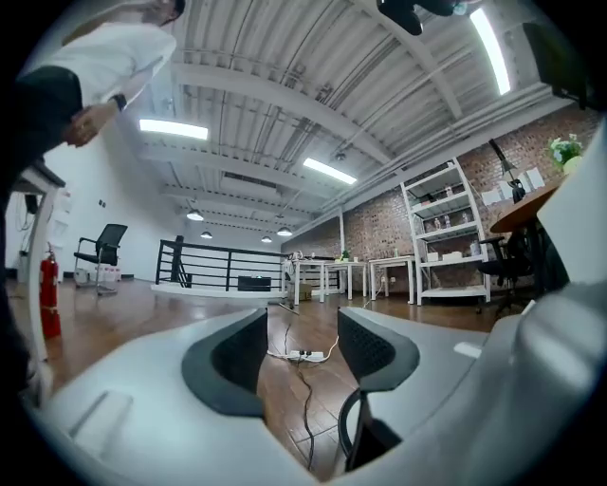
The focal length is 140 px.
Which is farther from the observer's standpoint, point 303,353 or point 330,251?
point 330,251

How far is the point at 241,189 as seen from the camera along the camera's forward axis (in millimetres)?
3547

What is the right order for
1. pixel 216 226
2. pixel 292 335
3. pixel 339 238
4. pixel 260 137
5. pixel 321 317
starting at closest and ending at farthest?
pixel 292 335, pixel 321 317, pixel 260 137, pixel 339 238, pixel 216 226

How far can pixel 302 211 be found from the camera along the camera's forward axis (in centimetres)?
564.0

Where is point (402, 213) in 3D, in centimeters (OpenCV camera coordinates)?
(208.9, -55.3, 262.4)

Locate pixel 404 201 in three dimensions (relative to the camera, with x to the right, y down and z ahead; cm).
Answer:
(214.1, -79.6, 260.0)

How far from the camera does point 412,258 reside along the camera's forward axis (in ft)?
6.25

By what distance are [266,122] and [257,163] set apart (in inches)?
45.33

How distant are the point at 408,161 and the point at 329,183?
2.06 meters

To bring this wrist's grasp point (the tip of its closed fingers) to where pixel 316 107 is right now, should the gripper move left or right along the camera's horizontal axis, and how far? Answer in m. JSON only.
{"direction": "right", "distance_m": 0.187}

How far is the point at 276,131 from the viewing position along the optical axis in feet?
7.36

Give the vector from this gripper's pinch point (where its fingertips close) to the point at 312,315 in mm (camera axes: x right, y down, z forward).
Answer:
(110, 863, 1493)

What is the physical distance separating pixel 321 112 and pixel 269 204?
3.76 meters

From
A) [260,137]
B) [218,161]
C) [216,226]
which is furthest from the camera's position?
[216,226]

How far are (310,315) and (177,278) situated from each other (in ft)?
11.09

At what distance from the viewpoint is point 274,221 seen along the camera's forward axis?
6520mm

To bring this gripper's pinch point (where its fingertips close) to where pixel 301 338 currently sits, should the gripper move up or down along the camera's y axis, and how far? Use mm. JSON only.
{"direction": "down", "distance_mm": 706}

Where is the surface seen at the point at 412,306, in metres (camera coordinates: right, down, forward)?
(1.568, 0.957, 1.655)

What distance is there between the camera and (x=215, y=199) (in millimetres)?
4209

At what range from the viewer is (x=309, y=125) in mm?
2129

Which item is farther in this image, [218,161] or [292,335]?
[218,161]

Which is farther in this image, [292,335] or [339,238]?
[339,238]

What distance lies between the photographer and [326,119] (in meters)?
1.72

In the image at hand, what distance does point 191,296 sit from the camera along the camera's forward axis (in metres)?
2.02

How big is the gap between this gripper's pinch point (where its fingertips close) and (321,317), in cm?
166.5

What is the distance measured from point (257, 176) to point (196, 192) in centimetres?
249.9

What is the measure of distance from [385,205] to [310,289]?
2.53 metres
